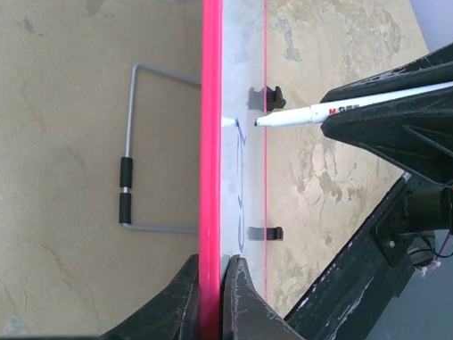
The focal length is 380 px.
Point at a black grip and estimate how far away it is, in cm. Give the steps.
Pixel: (124, 200)
Edge pixels: (124, 222), (125, 193)
Size in the image = √((125 − 124)² + (222 − 193)²) = 29 px
Physical size ≈ 2.6 cm
Depth = focal length × physical size / size in the image = 380 × 2.6 / 29 = 34.1 cm
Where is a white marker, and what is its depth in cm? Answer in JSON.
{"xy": [308, 115], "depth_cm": 20.1}
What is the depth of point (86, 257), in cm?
32.2
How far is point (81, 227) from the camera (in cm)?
32.3
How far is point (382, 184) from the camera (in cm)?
59.3
